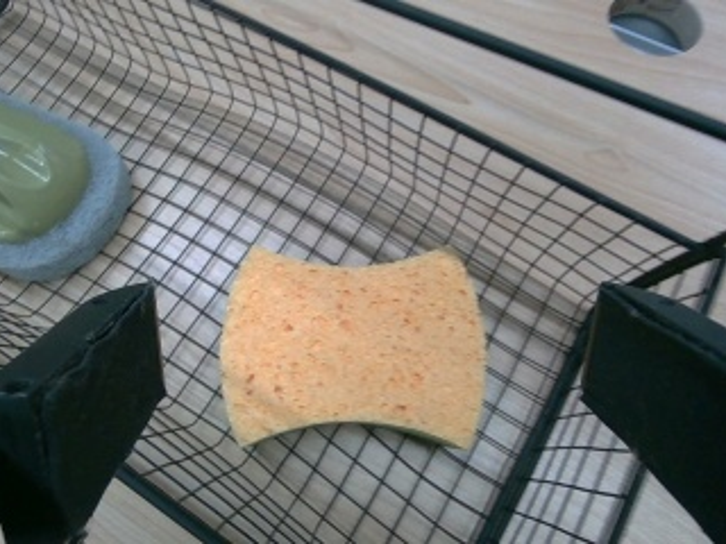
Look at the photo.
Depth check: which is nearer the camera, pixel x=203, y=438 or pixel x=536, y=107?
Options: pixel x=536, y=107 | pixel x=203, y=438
pixel x=203, y=438
